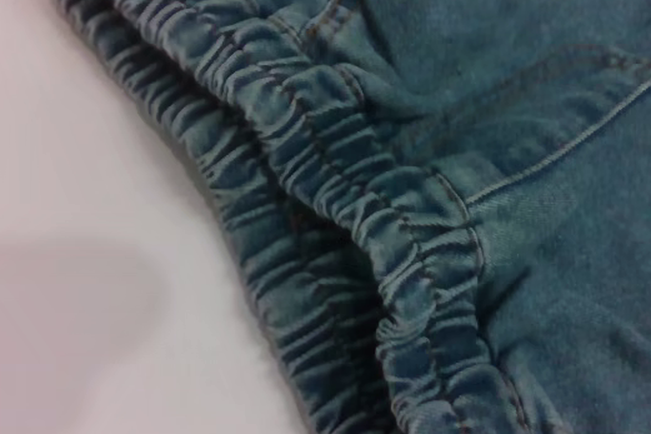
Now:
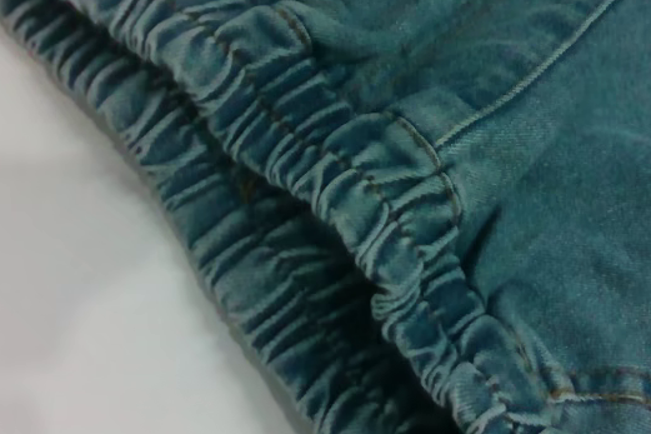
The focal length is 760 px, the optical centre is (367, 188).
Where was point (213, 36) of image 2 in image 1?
[280, 86]
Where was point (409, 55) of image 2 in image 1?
[450, 122]
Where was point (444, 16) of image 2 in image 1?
[483, 91]
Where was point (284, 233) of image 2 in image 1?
[325, 262]
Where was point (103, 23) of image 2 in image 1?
[190, 68]
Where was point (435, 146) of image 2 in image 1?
[466, 203]
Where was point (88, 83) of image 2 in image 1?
[173, 115]
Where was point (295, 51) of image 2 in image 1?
[350, 105]
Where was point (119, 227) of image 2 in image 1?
[182, 242]
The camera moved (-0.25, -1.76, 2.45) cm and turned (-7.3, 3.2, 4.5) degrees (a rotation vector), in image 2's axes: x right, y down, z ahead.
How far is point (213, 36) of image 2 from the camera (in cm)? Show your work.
Same point in image 1: (280, 86)
Lens distortion: small
Without the rotation = (280, 86) rotated by (7.3, -3.2, -4.5) degrees = (222, -7)
Shift in y = -7 - 36 = -43 px
Pixels from centre = -7 - 188 = -195 px
Depth = (focal length · move down - pixels from centre · move ahead) / shift = (760 · (-1.76) - (-195) · 2.45) / (-43) = (-1337.6 - (-477.75)) / (-43) = -859.85 / (-43) = 20.0 cm
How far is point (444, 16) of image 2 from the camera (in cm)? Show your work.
Same point in image 1: (483, 91)
Lens distortion: small
Without the rotation = (483, 91) rotated by (7.3, -3.2, -4.5) degrees = (430, -16)
Shift in y = -16 - 16 = -32 px
Pixels from centre = -16 - 188 = -204 px
Depth = (focal length · move down - pixels from centre · move ahead) / shift = (760 · (-1.76) - (-204) · 2.45) / (-32) = (-1337.6 - (-499.8)) / (-32) = -837.8 / (-32) = 26.2 cm
